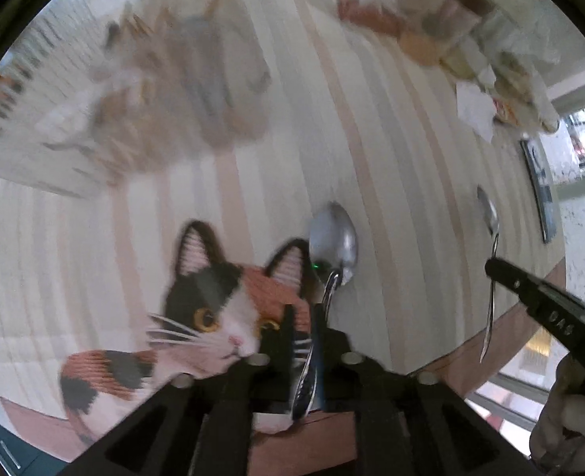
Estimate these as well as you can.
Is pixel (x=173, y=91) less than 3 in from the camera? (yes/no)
no
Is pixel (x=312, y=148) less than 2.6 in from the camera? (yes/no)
no
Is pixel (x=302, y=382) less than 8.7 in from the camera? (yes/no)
yes
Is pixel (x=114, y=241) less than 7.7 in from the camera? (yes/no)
yes
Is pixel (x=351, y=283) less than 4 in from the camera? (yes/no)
no
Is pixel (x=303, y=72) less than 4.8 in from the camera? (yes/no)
no
